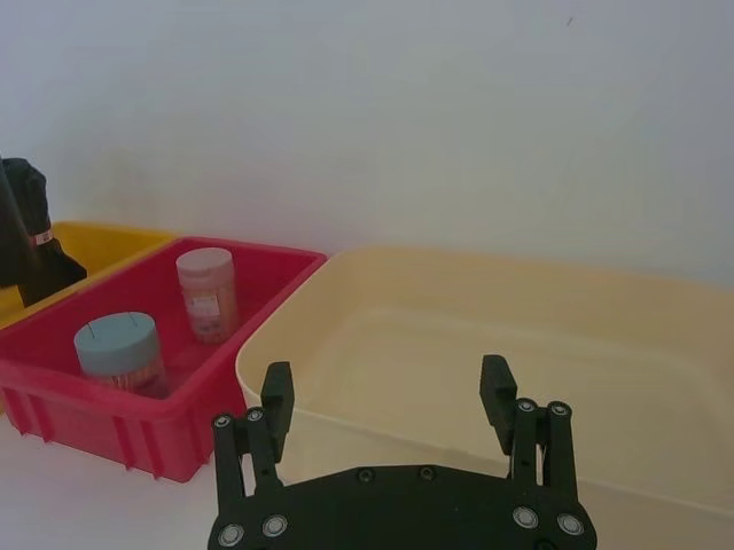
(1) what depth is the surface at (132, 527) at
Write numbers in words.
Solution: Twenty-seven centimetres
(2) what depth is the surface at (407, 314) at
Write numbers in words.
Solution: Forty-eight centimetres
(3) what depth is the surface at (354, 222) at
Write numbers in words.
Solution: Forty-eight centimetres
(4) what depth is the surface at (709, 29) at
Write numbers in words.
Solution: Thirty-three centimetres
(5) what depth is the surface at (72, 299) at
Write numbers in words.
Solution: Thirty-seven centimetres
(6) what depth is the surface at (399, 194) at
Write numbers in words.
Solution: Forty-five centimetres
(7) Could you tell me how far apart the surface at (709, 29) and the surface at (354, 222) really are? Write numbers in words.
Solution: Thirty-three centimetres
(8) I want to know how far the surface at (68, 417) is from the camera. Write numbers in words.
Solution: Thirty centimetres
